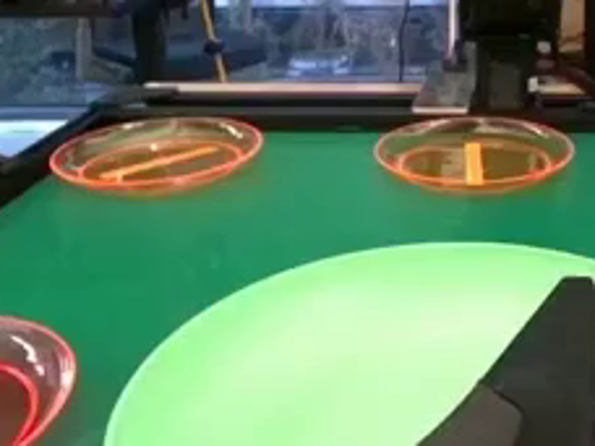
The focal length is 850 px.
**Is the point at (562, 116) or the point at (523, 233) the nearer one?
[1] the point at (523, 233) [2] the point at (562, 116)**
[1]

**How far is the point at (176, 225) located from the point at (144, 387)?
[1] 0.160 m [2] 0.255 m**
[2]

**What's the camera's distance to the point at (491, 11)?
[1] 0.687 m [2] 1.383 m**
[1]

